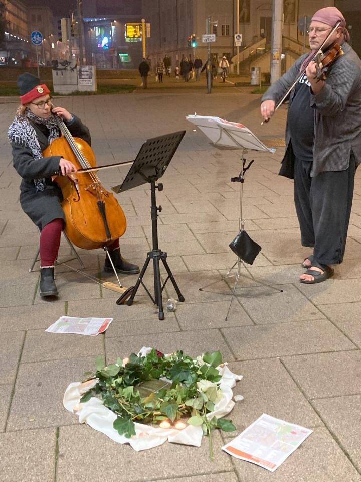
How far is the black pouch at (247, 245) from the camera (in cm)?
393.6
